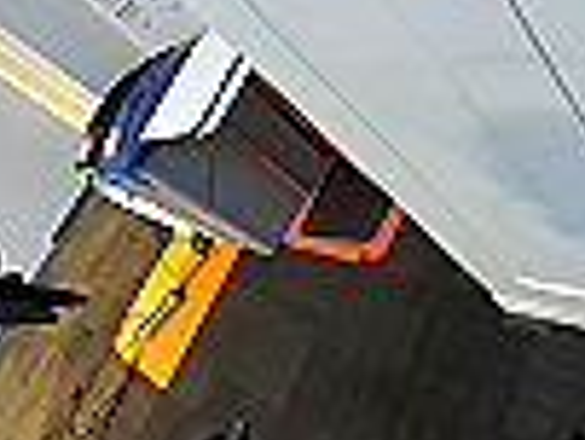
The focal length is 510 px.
Pixel [26, 89] is at a depth of 2.00m.
The distance from the camera to pixel [217, 315] is 1.93m.
distance from pixel [495, 367] to pixel [217, 315] is roughly 1.11m
